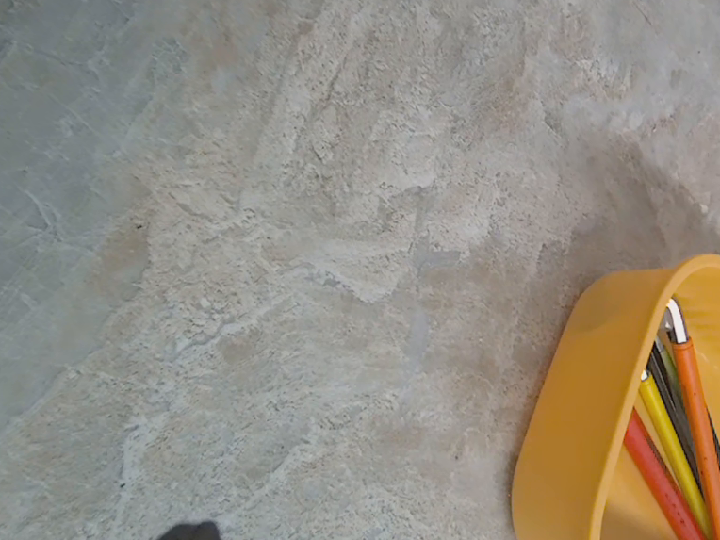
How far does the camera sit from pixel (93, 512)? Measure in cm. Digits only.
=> 22.6
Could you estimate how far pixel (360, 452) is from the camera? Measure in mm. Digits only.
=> 264
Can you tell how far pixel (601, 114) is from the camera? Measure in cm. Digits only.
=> 31.8
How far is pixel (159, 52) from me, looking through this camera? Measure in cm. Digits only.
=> 22.5
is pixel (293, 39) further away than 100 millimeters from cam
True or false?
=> true
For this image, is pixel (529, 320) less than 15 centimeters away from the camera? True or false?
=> false
